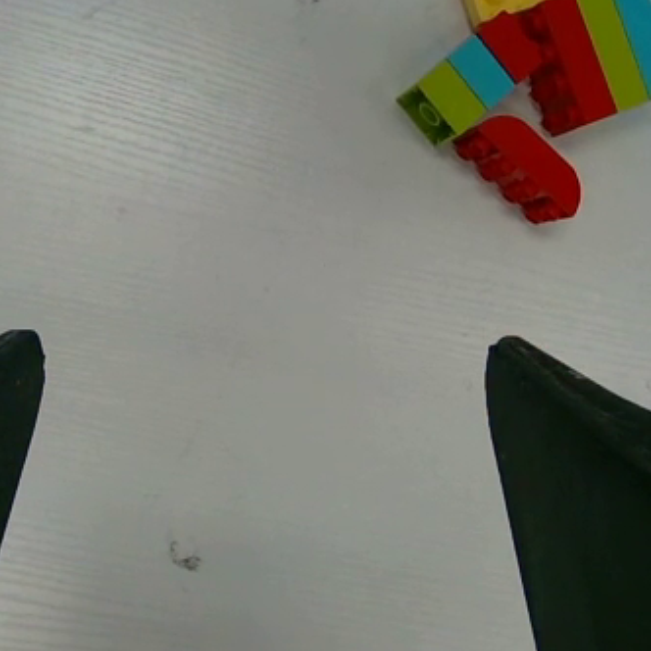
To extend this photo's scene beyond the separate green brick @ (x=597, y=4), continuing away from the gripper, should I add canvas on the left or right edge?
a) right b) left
a
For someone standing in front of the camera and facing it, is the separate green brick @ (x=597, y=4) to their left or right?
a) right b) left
b
